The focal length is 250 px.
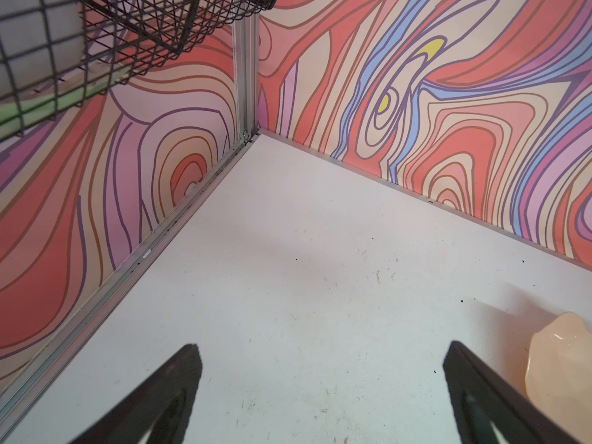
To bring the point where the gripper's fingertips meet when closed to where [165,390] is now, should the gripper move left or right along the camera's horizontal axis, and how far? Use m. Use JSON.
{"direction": "left", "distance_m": 0.046}

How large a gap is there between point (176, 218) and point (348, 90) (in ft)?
1.258

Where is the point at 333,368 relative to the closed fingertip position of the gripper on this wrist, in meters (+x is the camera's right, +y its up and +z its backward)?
(0.041, -0.123, -0.217)

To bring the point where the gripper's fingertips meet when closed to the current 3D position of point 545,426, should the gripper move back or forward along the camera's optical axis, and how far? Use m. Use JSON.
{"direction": "back", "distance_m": 0.040}

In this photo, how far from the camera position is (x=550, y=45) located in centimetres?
31.8

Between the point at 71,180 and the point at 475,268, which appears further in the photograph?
the point at 475,268

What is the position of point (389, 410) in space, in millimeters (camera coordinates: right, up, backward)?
(114, -212, -292)

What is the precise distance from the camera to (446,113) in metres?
0.425

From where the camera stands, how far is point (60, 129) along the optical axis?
261 mm

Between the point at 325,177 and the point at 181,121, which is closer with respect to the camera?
the point at 181,121

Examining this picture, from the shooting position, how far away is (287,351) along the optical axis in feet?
1.040

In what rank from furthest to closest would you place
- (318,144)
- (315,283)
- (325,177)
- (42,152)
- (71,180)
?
(318,144), (325,177), (315,283), (71,180), (42,152)

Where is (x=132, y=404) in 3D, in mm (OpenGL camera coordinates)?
(-42, -45, -70)

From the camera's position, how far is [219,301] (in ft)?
1.123

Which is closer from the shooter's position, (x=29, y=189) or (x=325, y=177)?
(x=29, y=189)

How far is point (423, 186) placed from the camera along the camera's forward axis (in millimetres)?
530

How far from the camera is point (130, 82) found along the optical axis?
30.6cm

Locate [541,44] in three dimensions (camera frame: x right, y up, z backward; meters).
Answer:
(0.353, 0.239, -0.321)

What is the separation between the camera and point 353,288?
37.5cm

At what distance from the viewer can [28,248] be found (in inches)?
10.91

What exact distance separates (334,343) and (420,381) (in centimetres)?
12.0

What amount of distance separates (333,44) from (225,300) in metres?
0.428

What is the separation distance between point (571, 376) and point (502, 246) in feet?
0.708

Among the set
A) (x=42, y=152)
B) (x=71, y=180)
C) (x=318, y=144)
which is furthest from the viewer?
(x=318, y=144)

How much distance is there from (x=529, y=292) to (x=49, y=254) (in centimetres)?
70.4

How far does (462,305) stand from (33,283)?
56.1 centimetres

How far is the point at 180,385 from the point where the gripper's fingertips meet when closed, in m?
0.046
